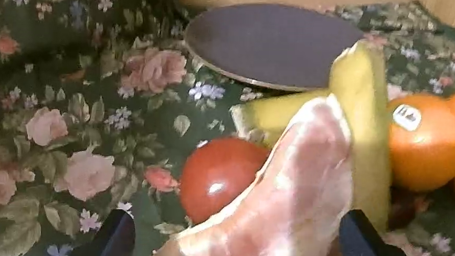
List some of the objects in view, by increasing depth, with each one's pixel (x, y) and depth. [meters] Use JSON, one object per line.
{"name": "red tomato", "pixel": [218, 171], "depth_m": 0.141}
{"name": "dark gray plate", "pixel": [281, 47], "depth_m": 0.318}

